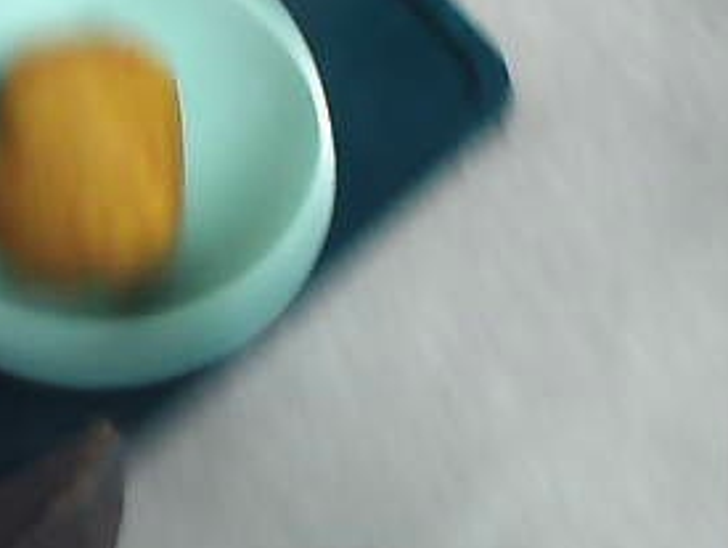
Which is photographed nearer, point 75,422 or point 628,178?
point 75,422

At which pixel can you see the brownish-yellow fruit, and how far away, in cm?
[78,168], 31.9 cm

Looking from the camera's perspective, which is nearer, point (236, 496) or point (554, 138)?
point (236, 496)

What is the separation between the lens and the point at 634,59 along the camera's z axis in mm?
443

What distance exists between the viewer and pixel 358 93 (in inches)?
15.77

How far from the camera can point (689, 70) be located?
1.476 feet

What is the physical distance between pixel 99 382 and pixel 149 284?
0.129ft

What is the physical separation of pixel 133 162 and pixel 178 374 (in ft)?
0.219

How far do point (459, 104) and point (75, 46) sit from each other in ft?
0.446

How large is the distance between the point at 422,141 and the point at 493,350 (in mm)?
74

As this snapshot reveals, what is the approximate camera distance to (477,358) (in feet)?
1.262

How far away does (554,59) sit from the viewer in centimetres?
43.2

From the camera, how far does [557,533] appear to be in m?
0.373

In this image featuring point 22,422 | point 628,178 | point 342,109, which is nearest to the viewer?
point 22,422

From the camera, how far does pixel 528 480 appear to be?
0.375 m

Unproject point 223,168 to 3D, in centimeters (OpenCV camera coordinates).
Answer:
(-4.2, -3.2, 35.8)

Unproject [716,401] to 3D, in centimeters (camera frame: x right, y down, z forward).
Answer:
(11.9, 4.3, 40.4)

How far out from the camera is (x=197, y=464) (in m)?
0.350
